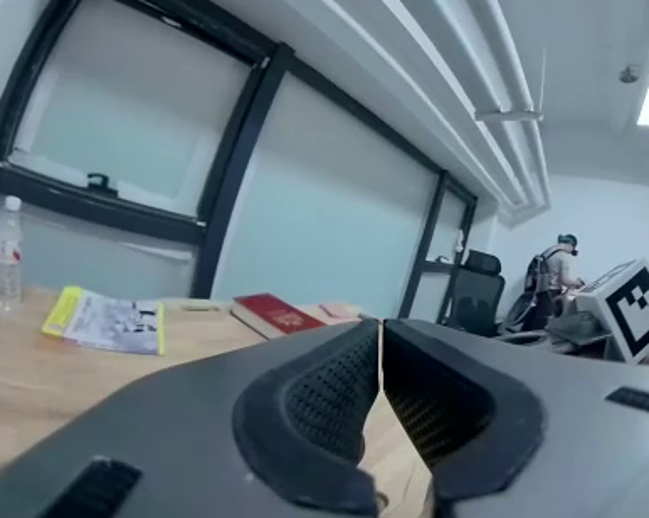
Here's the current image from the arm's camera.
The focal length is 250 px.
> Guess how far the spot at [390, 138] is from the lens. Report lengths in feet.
Approx. 5.2 feet.
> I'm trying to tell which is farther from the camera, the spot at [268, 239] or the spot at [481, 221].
The spot at [481, 221].
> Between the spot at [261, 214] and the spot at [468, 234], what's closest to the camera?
The spot at [261, 214].
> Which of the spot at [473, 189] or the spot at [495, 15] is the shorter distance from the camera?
The spot at [495, 15].
